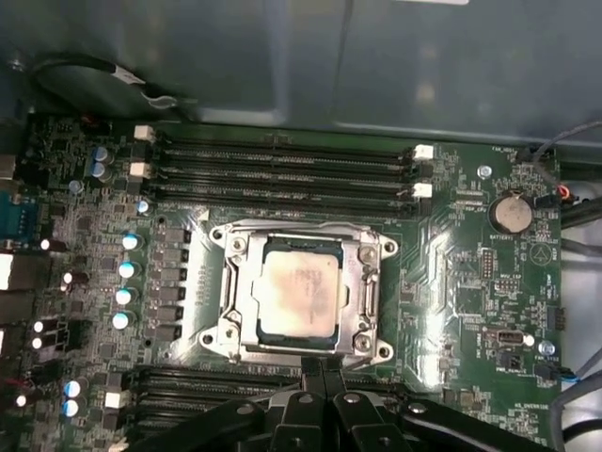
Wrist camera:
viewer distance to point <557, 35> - 12.0 cm
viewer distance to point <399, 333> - 19.9 cm
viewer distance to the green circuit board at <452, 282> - 20.3 cm
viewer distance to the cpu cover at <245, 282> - 19.6 cm
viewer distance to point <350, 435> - 9.2 cm
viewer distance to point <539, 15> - 11.2 cm
